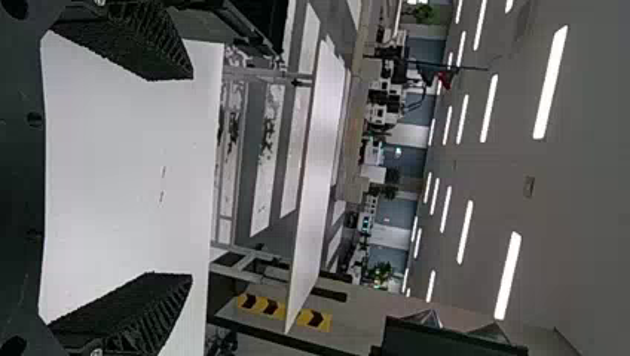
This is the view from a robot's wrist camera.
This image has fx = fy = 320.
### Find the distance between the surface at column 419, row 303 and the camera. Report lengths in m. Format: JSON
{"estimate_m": 2.928}

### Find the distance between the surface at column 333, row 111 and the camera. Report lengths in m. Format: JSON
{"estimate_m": 1.546}

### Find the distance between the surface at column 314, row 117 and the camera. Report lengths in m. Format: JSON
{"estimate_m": 1.238}

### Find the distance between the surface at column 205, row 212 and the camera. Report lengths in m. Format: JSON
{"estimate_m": 0.586}

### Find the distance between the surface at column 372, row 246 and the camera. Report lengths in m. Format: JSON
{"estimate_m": 13.253}

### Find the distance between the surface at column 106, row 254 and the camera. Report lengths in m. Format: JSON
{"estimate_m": 0.384}

